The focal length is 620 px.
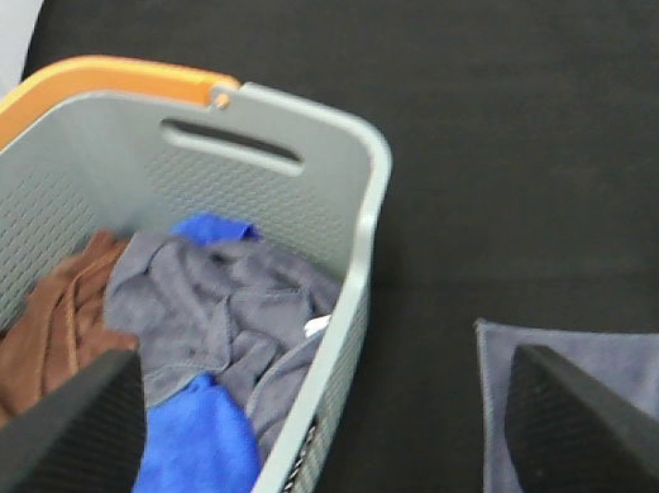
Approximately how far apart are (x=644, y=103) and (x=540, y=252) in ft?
0.793

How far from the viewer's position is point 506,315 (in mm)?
516

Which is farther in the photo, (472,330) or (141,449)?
(472,330)

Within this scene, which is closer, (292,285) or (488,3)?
(292,285)

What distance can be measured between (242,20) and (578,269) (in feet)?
1.699

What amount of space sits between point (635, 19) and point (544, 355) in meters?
0.779

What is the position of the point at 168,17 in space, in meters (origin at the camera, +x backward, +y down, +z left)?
(-0.809, -0.300, 0.210)

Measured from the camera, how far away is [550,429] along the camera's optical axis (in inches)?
4.05

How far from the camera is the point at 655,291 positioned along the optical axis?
523mm

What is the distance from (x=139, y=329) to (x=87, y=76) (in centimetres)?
18.4

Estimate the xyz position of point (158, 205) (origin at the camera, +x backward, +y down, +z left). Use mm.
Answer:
(-539, -36, 148)

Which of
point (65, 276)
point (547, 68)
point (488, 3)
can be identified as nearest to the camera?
point (65, 276)

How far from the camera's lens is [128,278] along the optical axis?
1.533ft

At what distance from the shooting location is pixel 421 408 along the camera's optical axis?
0.472m

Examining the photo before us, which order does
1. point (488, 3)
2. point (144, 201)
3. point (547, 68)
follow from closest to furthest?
1. point (144, 201)
2. point (547, 68)
3. point (488, 3)

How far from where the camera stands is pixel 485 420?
46.4cm

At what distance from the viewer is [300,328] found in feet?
1.484

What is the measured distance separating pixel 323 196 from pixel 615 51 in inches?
18.39

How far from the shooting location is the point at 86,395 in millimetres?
96

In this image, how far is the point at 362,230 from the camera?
341 millimetres

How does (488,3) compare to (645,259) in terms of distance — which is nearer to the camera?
(645,259)

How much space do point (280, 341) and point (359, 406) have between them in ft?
0.271

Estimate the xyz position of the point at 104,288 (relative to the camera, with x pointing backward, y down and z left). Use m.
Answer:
(-0.467, 0.031, 0.168)
